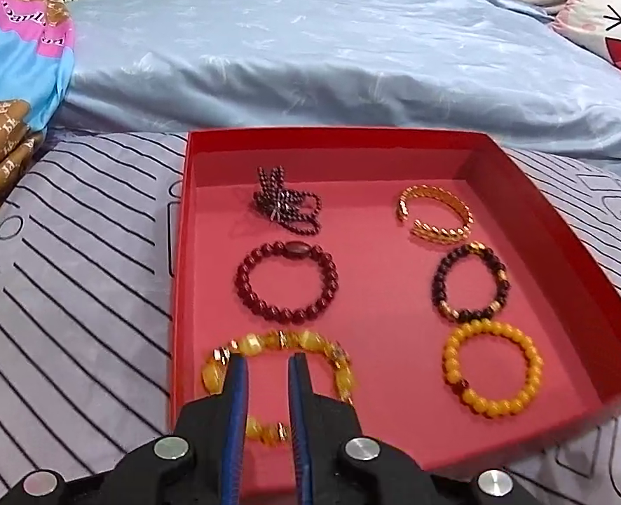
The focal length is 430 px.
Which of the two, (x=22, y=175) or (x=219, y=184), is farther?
(x=22, y=175)

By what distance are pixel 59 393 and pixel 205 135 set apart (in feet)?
0.639

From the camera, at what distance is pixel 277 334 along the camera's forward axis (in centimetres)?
22.3

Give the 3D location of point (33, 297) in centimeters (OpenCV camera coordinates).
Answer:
(-17.0, 2.8, 22.5)

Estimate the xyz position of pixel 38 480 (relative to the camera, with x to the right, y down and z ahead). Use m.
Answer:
(-0.047, 0.041, 0.057)

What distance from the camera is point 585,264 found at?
0.759ft

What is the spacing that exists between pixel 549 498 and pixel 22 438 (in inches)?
10.47

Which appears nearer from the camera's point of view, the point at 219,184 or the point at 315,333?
the point at 315,333

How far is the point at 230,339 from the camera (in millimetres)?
222

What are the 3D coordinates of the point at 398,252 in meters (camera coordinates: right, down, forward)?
(0.059, 0.000, 0.285)

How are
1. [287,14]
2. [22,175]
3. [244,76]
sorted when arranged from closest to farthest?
1. [22,175]
2. [244,76]
3. [287,14]

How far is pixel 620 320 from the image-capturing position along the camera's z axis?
0.658 ft

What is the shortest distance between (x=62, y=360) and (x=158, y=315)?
0.202 feet

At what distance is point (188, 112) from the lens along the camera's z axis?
1.456ft

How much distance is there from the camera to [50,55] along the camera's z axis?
1.323 feet

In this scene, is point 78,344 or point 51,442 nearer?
point 51,442

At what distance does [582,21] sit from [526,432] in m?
1.179

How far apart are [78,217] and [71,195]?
3.2 cm

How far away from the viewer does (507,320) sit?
249mm

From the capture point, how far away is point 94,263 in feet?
0.822

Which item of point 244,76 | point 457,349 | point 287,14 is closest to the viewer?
point 457,349

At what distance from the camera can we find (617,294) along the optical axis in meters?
0.204

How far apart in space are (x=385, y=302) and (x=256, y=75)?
0.988ft
